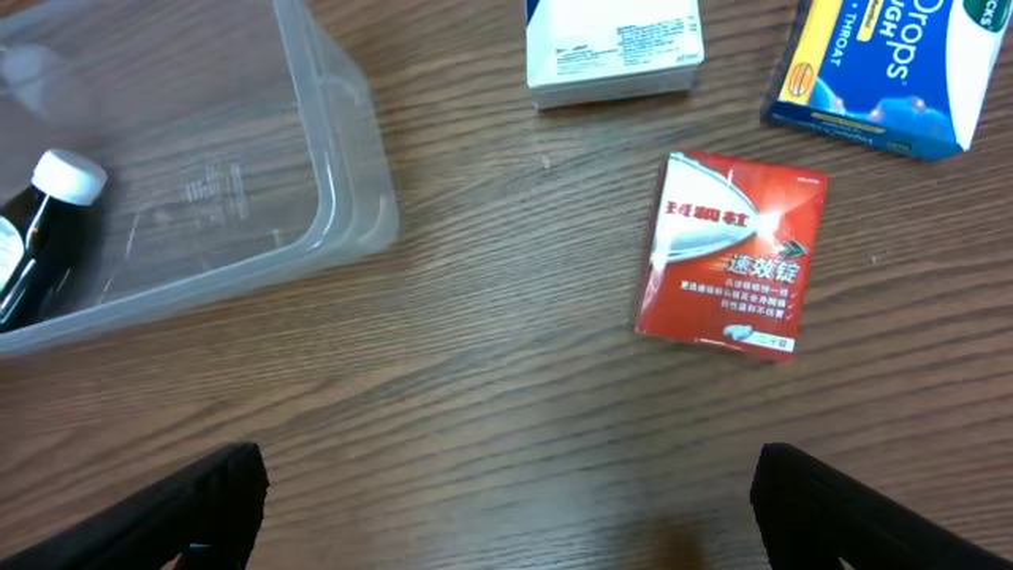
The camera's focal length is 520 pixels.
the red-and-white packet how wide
6.9cm.
